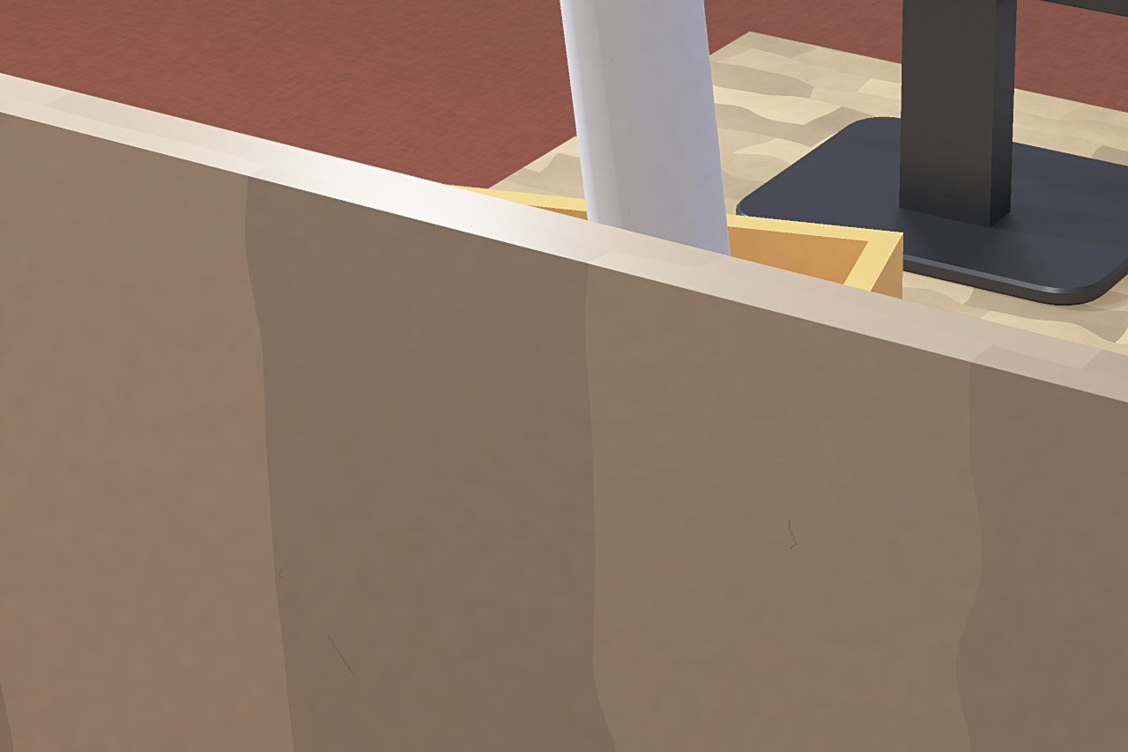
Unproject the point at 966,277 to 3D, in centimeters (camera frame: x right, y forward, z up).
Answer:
(21.2, 203.3, 5.2)

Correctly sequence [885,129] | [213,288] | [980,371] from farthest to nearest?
[885,129]
[213,288]
[980,371]

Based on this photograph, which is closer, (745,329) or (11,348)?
(745,329)

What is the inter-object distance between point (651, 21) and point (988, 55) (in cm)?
88.4

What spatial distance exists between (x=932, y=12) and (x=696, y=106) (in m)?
0.867

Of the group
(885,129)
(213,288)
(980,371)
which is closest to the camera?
(980,371)

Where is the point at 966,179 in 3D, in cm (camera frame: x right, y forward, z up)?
(21.6, 207.4, 10.6)

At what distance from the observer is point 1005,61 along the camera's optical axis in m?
2.047

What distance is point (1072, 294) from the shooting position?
200.7 centimetres

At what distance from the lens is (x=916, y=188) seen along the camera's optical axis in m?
2.094

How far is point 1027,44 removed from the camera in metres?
4.527

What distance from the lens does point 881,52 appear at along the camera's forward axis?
451.5 cm

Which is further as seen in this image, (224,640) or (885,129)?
(885,129)

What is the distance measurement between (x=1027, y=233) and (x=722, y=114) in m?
0.255

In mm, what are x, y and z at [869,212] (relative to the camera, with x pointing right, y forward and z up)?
(166, 2100, 89)

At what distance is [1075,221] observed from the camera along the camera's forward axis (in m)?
2.084

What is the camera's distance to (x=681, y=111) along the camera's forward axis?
1.196 m

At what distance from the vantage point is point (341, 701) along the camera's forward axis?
98.1 cm

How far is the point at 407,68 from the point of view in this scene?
450.5cm

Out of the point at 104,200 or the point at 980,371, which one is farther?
the point at 104,200

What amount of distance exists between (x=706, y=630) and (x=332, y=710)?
0.127 meters

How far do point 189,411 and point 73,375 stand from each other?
38 mm

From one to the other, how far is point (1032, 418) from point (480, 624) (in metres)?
0.176
